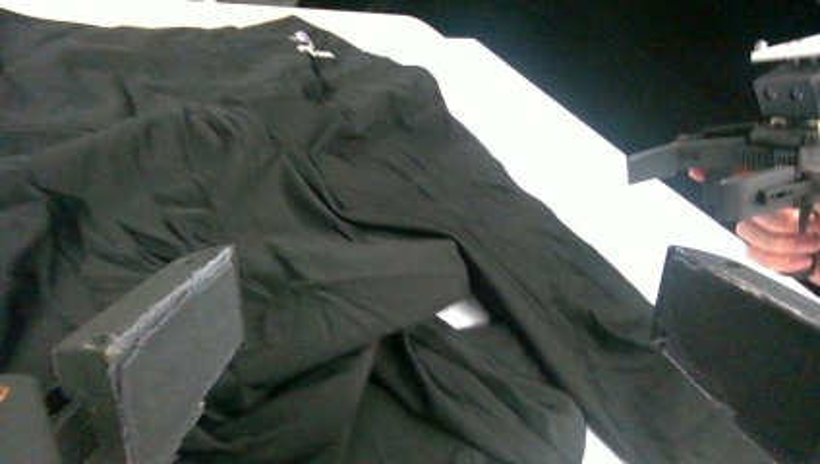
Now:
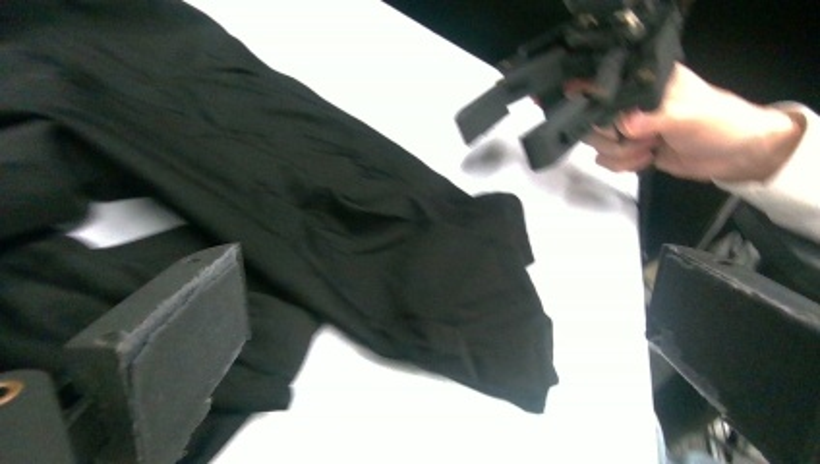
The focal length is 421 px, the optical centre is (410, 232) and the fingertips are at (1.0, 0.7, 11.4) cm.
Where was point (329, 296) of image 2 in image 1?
[598, 405]
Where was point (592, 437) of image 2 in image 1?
out of view
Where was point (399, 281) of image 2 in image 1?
[642, 402]
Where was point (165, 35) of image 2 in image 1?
[450, 150]
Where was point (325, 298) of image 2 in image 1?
[596, 406]
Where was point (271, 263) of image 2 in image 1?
[563, 368]
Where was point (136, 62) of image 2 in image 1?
[436, 174]
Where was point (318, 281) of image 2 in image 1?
[591, 390]
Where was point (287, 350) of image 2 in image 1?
[575, 443]
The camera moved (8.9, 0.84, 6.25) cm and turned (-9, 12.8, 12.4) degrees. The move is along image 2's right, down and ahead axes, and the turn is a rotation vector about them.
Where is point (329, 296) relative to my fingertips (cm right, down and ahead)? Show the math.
Match in image 1: (598, 405)
Lens distortion: small
Without the rotation = (598, 405) rotated by (9, -12.8, -12.4) degrees = (511, 293)
Parallax in x = 511 - 329 = 182 px
Pixels from centre = 511 - 410 = 101 px
Depth = (focal length * move right - pixels from centre * move ahead) / parallax = (421 * 8.9 - 101 * 6.25) / 182 = (3746.9 - 631.25) / 182 = 3115.65 / 182 = 17.1 cm
Right of the camera = (x - centre x) * depth / focal length = (329 - 410) * 17.1 / 421 = -3.3 cm
Down from the camera = (y - centre y) * depth / focal length = (296 - 232) * 17.1 / 421 = 2.6 cm
Offset = (right, down, depth) - fingertips = (-3.3, 2.6, 17.1) - (1.0, 0.7, 11.4) = (-4.3, 1.9, 5.7) cm
Between the fingers? no
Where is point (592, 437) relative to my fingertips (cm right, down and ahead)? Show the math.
Match in image 1: out of view, so can't triangulate
Depth by eye ~ 18.2 cm
Right of the camera ~ 8.0 cm
Down from the camera ~ 9.0 cm
Offset = (right, down, depth) - fingertips = (8.0, 9.0, 18.2) - (1.0, 0.7, 11.4) = (7.0, 8.3, 6.8) cm
Between the fingers? no
